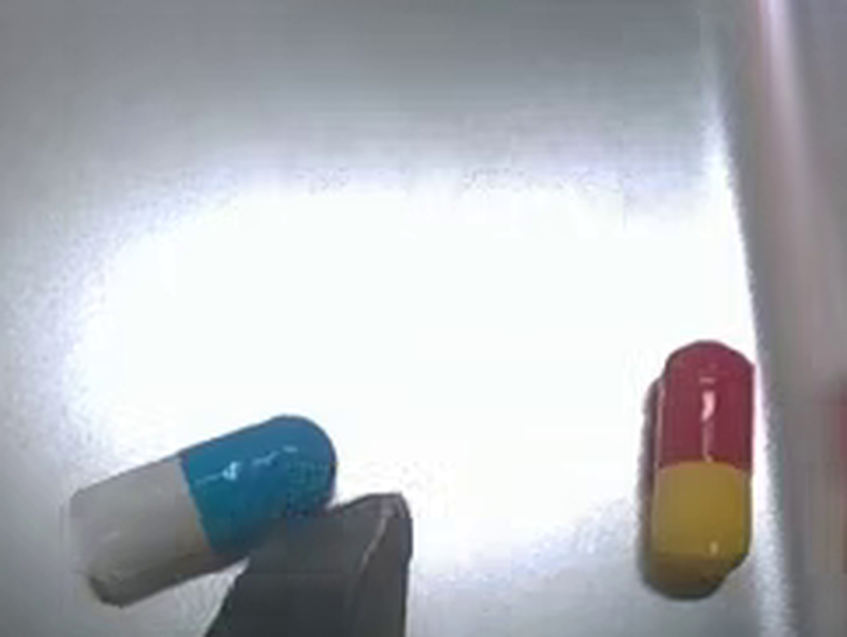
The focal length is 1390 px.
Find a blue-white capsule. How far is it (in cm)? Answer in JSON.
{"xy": [173, 519], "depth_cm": 10.7}
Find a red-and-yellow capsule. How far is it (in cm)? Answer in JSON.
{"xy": [701, 407], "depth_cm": 11.2}
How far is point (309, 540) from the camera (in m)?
0.09
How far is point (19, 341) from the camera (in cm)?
11.3
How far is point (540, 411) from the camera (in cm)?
11.6
